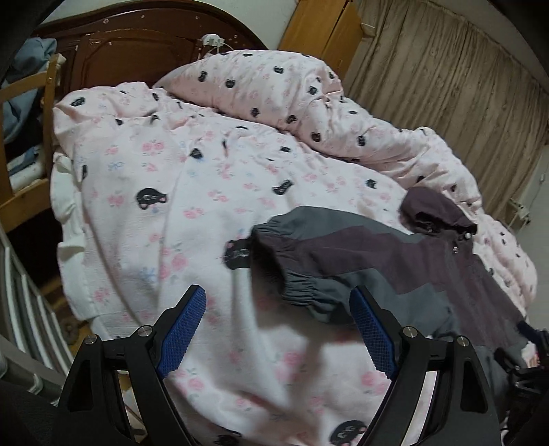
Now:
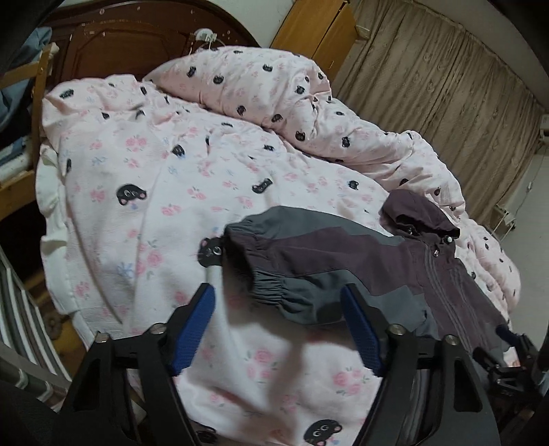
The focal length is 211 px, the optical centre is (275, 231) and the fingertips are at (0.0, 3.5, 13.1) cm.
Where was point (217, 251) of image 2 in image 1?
[244, 253]
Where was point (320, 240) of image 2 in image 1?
[344, 239]
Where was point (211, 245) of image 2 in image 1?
[237, 247]
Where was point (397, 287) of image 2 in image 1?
[420, 285]
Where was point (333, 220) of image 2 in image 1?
[355, 219]
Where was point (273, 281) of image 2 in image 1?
[303, 282]
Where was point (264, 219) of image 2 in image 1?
[290, 219]
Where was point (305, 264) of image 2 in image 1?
[334, 263]
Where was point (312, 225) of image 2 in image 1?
[336, 225]
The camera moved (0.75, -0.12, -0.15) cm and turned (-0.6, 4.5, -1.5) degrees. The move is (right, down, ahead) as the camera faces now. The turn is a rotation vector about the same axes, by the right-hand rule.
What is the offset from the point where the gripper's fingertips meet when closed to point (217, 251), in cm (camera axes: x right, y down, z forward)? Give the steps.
Same point in image 1: (244, 253)
Lens distortion: small
Without the rotation = (244, 253) rotated by (0.6, -4.5, 1.5) degrees = (226, 250)
Shift in x = 226 − 217 = 9 px, too small to triangulate
Depth by eye ≈ 14.9 cm
Right of the camera = (x − centre x) × depth / focal length = (217 − 275) × 14.9 / 211 = -4.1 cm
Down from the camera = (y − centre y) × depth / focal length = (251 − 231) × 14.9 / 211 = 1.4 cm
Offset = (right, down, depth) − fingertips = (-4.1, 1.4, 14.9) − (0.0, 3.5, 13.1) = (-4.1, -2.1, 1.8) cm
If I closed now, would that point be between the fingertips? no
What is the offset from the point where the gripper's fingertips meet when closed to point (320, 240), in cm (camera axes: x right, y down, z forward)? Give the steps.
Same point in image 1: (344, 239)
Lens distortion: small
Without the rotation = (344, 239) rotated by (0.6, -4.5, 1.5) degrees = (326, 238)
Shift in x = 326 − 320 = 6 px, too small to triangulate
Depth by eye ≈ 18.3 cm
Right of the camera = (x − centre x) × depth / focal length = (320 − 275) × 18.3 / 211 = 3.9 cm
Down from the camera = (y − centre y) × depth / focal length = (240 − 231) × 18.3 / 211 = 0.8 cm
Offset = (right, down, depth) − fingertips = (3.9, 0.8, 18.3) − (0.0, 3.5, 13.1) = (3.9, -2.7, 5.2) cm
If I closed now, would that point be between the fingertips? no
